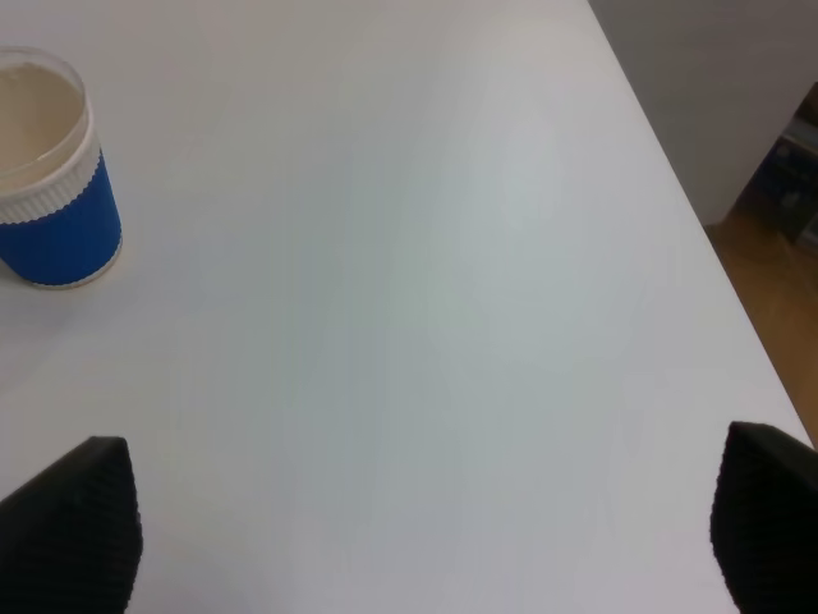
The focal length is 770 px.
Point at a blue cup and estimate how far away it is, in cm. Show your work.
Position in the image: (60, 230)
Edge pixels: (60, 60), (60, 288)
Span in the image = 288 - 60 = 228 px
Physical span: about 11.1 cm
Depth = focal length * physical span / span in the image = 770 * 11.1 / 228 = 37.5 cm
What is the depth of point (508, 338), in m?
0.401
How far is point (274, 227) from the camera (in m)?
0.431
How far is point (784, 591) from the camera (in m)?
0.103
